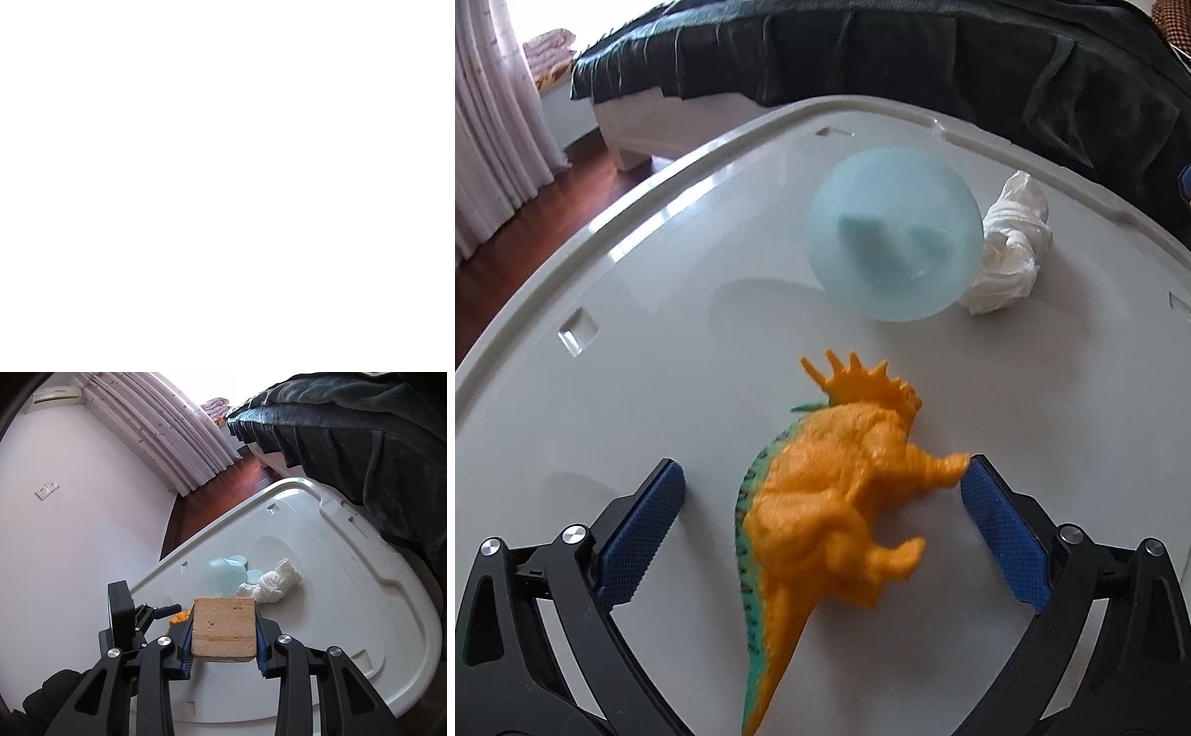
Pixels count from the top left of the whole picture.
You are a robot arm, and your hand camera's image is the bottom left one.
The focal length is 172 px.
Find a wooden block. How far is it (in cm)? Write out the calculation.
Location: (225, 630)
Opposite edges: (192, 625), (256, 630)
Size in the image = sqrt((256 - 192)^2 + (630 - 625)^2) = 64 px
True size ≈ 3.2 cm
Distance = focal length * true size / size in the image = 172 * 3.2 / 64 = 8.6 cm
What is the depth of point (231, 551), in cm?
31.7
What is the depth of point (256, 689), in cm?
15.9
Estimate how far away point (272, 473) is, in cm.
110.7
